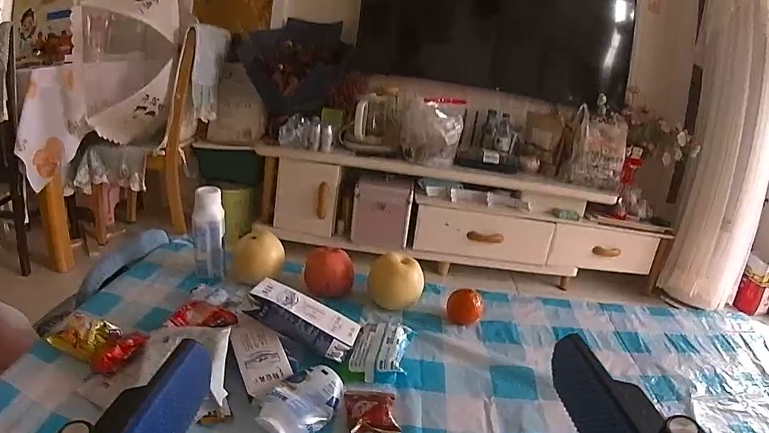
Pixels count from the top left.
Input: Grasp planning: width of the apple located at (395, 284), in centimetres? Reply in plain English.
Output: The apple located at (395, 284) has a width of 7.6 centimetres.
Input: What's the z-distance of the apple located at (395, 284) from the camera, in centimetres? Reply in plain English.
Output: The range from the camera to the apple located at (395, 284) is 56.8 centimetres.
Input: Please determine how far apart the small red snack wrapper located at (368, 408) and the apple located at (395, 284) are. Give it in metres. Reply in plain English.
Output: The distance from the small red snack wrapper located at (368, 408) to the apple located at (395, 284) is 0.221 metres.
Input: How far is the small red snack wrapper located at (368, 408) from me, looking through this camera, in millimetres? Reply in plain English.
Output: Looking through the camera, the small red snack wrapper located at (368, 408) is about 368 millimetres away.
